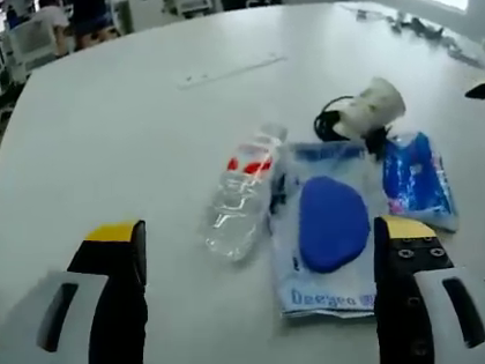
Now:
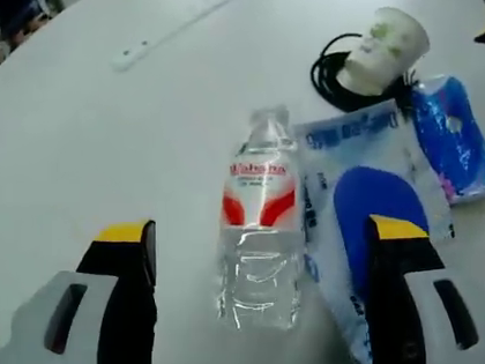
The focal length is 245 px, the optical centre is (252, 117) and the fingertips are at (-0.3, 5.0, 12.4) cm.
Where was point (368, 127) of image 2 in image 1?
[340, 155]
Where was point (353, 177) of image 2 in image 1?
[320, 182]
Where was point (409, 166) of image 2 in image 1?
[364, 185]
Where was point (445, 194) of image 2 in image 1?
[389, 209]
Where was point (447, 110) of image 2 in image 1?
[412, 157]
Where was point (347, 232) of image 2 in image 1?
[303, 213]
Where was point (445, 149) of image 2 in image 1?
[400, 180]
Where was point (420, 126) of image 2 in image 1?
[386, 164]
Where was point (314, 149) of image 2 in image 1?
[298, 161]
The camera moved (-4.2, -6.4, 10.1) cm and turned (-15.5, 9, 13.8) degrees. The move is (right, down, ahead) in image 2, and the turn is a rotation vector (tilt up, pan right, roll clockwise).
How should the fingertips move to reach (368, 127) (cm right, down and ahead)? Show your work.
Same point in image 1: (340, 155)
Lens distortion: small
Corrected for the turn = (340, 155) rotated by (15.5, -9, -13.8) degrees = (297, 72)
Parallax in x = 297 - 368 = -71 px
Pixels from centre = 297 - 252 = 45 px
Depth = (focal length · move right - pixels from centre · move ahead) / parallax = (245 · (-4.2) - 45 · 10.1) / (-71) = (-1029 - 454.5) / (-71) = -1483.5 / (-71) = 20.9 cm
Right of the camera ≈ 10.8 cm
Down from the camera ≈ 0.9 cm
From the fingertips = (right, down, depth) - fingertips = (10.8, 0.9, 20.9) - (-0.3, 5.0, 12.4) = (11.1, -4.1, 8.5) cm
If I closed now, would that point be between the fingertips? no
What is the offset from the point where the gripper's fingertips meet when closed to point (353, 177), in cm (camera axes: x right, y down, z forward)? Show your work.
Same point in image 1: (320, 182)
Lens distortion: large, but it mostly cancels out here
Corrected for the turn = (320, 182) rotated by (15.5, -9, -13.8) degrees = (284, 101)
Parallax in y = 101 - 177 = -76 px
Pixels from centre = 101 - 117 = -16 px
Depth = (focal length · move down - pixels from centre · move ahead) / parallax = (245 · (-6.4) - (-16) · 10.1) / (-76) = (-1568 - (-161.6)) / (-76) = -1406.4 / (-76) = 18.5 cm
Right of the camera ≈ 8.3 cm
Down from the camera ≈ 4.9 cm
From the fingertips = (right, down, depth) - fingertips = (8.3, 4.9, 18.5) - (-0.3, 5.0, 12.4) = (8.6, -0.1, 6.1) cm
If I closed now, would that point be between the fingertips? no
